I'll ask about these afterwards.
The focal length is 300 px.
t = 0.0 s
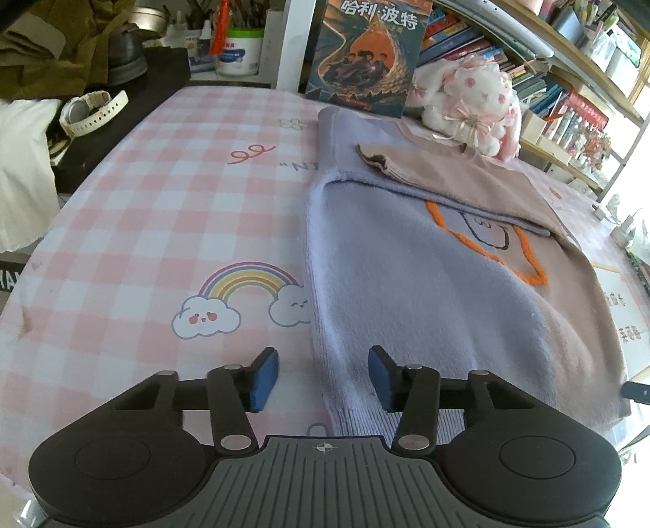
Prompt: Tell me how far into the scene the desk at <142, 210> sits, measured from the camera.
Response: About 21.1 cm.

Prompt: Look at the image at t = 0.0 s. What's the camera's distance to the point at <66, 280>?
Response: About 15.7 cm.

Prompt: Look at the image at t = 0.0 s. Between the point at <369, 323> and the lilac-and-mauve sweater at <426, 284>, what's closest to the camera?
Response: The point at <369, 323>.

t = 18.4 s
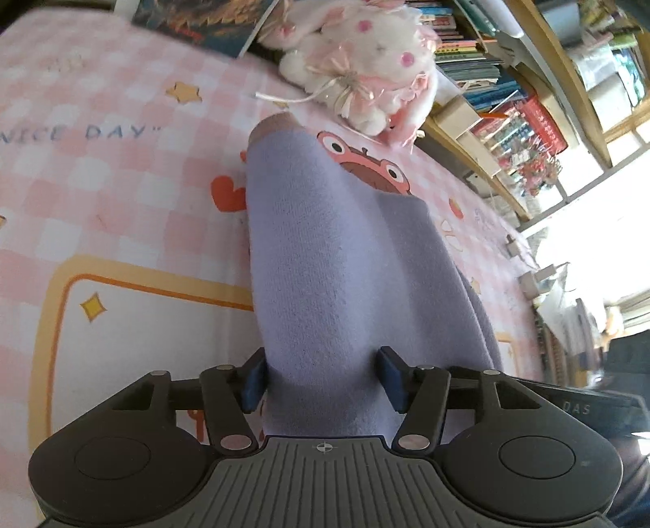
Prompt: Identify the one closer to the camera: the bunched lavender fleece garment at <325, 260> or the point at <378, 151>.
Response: The bunched lavender fleece garment at <325, 260>.

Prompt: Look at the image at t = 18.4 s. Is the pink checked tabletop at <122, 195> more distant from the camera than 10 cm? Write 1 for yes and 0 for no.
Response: 1

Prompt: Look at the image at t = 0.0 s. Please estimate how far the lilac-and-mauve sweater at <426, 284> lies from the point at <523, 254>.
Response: About 16.1 cm.

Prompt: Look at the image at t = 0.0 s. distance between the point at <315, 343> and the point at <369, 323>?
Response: About 3.7 cm.

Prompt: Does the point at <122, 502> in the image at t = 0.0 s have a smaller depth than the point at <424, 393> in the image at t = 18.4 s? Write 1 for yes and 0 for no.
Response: 1

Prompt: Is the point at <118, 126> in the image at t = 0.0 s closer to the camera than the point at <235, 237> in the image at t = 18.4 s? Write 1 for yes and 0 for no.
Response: 0

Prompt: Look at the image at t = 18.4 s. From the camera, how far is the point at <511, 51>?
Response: About 39.9 cm.

